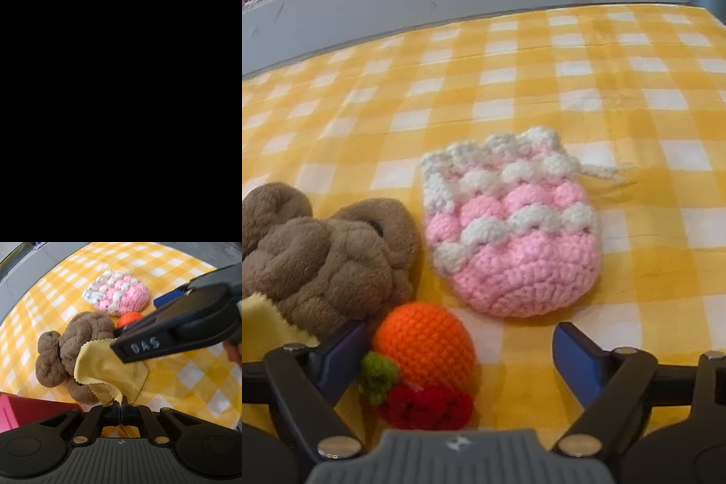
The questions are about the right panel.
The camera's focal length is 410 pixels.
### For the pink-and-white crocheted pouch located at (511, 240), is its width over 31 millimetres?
Yep.

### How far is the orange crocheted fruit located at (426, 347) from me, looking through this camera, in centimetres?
12.3

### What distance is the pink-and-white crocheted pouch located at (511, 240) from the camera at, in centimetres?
16.7

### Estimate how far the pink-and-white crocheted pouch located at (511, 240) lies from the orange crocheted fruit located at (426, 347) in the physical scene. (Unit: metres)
0.063

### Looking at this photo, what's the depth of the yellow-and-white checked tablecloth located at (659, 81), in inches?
10.1

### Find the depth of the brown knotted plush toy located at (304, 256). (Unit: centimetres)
15.1

